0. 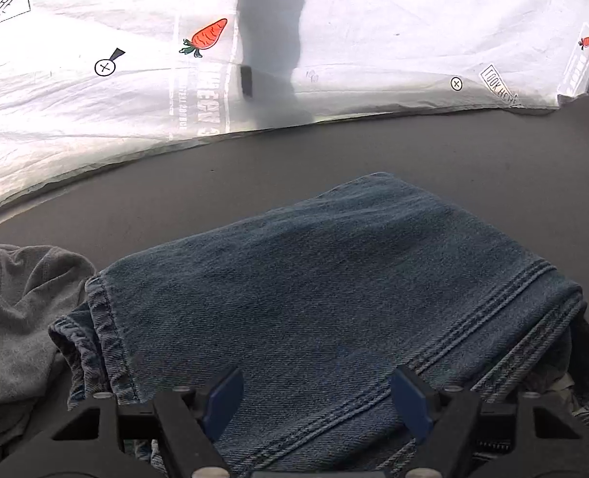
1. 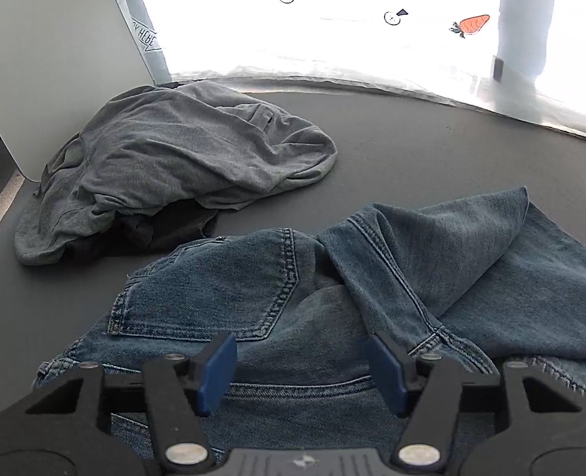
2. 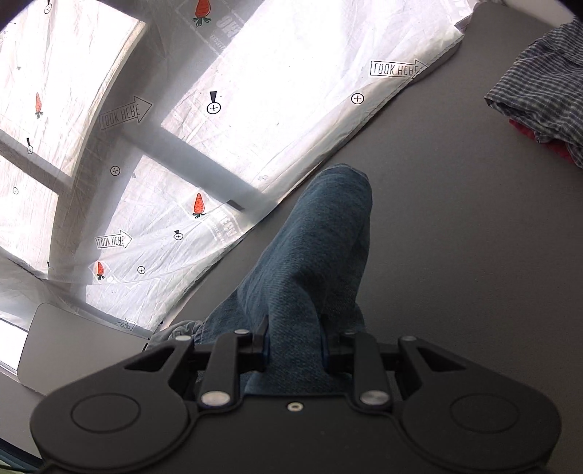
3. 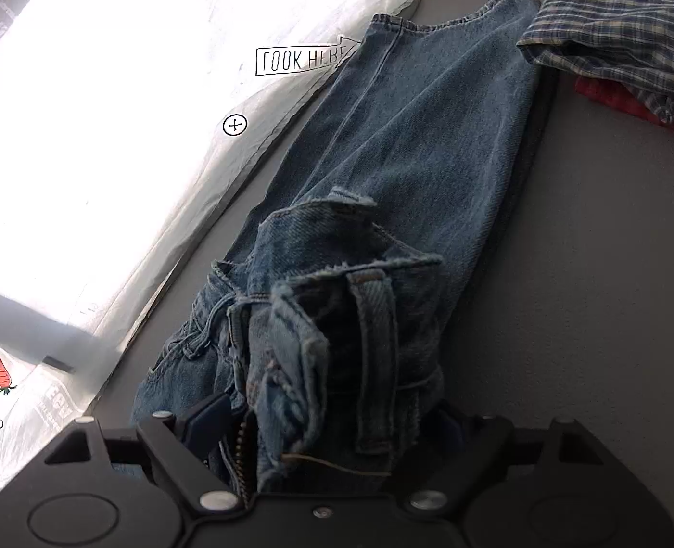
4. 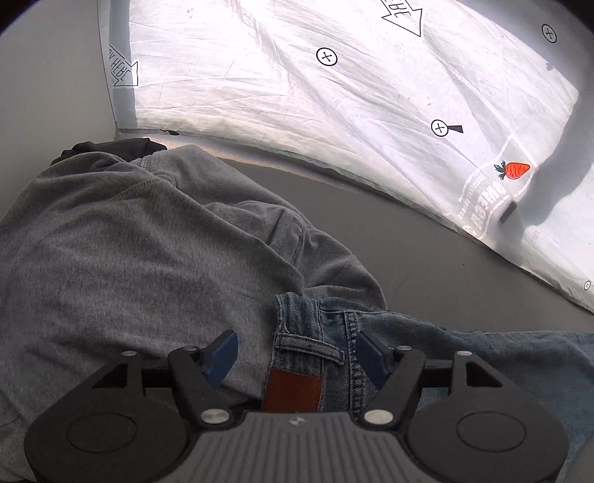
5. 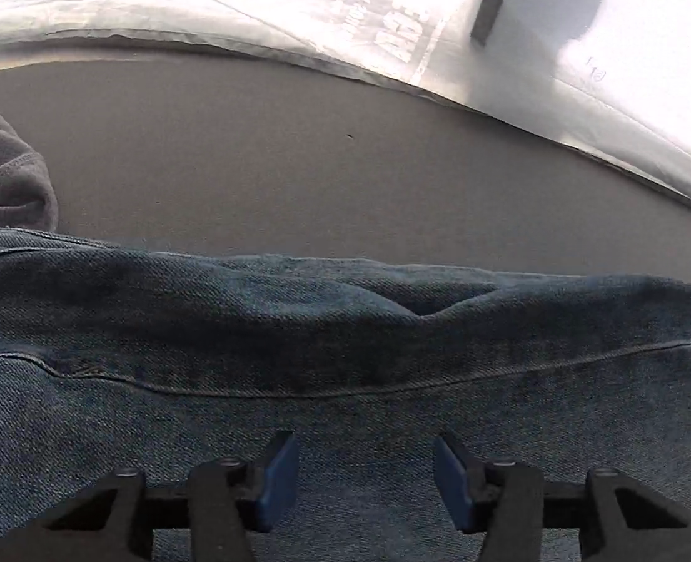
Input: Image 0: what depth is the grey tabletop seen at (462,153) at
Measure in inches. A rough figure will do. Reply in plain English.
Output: The estimated depth of the grey tabletop seen at (462,153) from the camera is 19 inches.
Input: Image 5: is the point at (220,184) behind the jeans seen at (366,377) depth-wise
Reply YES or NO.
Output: YES
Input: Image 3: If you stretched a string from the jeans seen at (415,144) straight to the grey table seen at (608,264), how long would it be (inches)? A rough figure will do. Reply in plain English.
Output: A string stretched from the jeans seen at (415,144) to the grey table seen at (608,264) would measure 6 inches.
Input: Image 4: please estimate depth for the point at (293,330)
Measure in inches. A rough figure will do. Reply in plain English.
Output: Along the camera's viewing axis, the point at (293,330) is 8 inches out.
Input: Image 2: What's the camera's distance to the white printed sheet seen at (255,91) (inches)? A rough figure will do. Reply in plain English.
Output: The white printed sheet seen at (255,91) lies at roughly 19 inches from the camera.
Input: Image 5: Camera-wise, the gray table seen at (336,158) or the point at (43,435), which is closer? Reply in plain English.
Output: In the depth comparison of the gray table seen at (336,158) and the point at (43,435), the closer one is the point at (43,435).
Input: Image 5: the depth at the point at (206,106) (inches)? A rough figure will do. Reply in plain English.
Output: Along the camera's viewing axis, the point at (206,106) is 13 inches out.
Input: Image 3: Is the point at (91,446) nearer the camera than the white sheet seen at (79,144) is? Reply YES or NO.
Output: YES
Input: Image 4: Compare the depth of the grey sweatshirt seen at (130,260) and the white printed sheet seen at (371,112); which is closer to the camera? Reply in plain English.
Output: Looking at the grey sweatshirt seen at (130,260) and the white printed sheet seen at (371,112), the camera sits closer to the grey sweatshirt.
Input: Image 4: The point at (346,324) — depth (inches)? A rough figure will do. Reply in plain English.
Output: The camera is separated from the point at (346,324) by 9 inches.
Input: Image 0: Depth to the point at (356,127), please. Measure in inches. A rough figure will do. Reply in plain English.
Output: Relative to the camera, the point at (356,127) sits at a depth of 21 inches.
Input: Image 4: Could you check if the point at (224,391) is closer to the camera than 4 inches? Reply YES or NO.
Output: NO
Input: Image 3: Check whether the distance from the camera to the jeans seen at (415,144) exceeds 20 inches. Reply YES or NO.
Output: NO
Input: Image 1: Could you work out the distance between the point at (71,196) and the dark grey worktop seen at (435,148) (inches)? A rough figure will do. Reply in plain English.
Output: The actual distance between the point at (71,196) and the dark grey worktop seen at (435,148) is close to 21 inches.
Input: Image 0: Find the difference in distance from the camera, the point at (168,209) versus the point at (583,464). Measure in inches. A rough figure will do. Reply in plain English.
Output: The distance from the camera to the point at (168,209) minus the distance to the point at (583,464) comes out to 14 inches.
